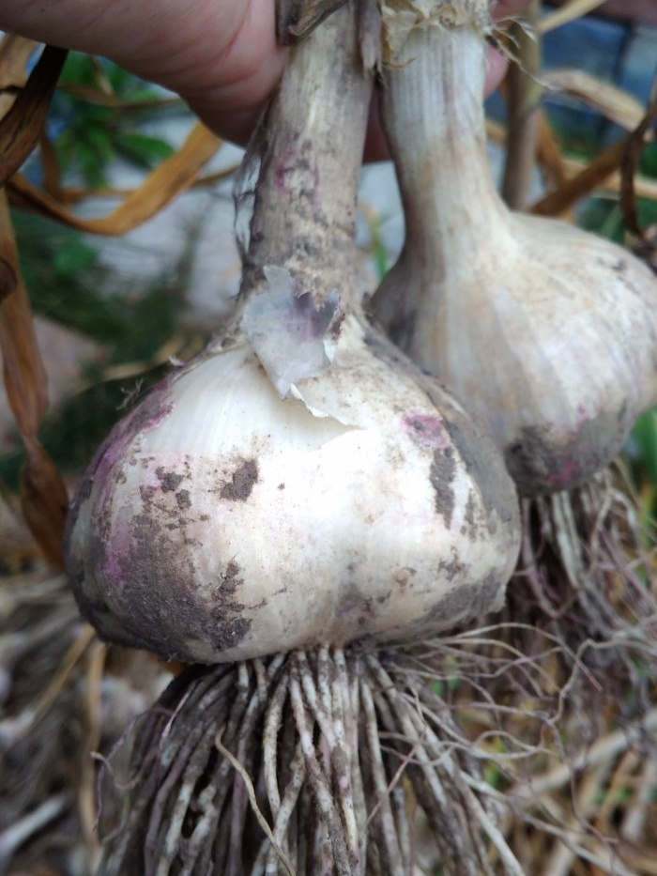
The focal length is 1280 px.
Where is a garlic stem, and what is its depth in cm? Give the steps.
Location: (441, 139)
Edge pixels: (432, 23), (447, 268)
Size in the image = √((447 − 432)² + (268 − 23)²) = 245 px
Real size ≈ 4.2 cm
Distance = focal length × real size ÷ size in the image = 1280 × 4.2 ÷ 245 = 21.9 cm
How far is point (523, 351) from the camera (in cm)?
21.1
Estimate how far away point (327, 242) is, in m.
0.208
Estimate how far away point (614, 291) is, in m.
0.219
